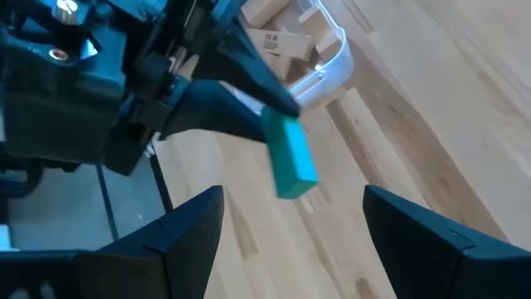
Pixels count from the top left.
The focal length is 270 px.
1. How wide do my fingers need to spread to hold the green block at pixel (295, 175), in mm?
26 mm.
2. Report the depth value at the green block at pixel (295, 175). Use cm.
15.2 cm.
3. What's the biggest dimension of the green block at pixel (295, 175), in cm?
5.2 cm.
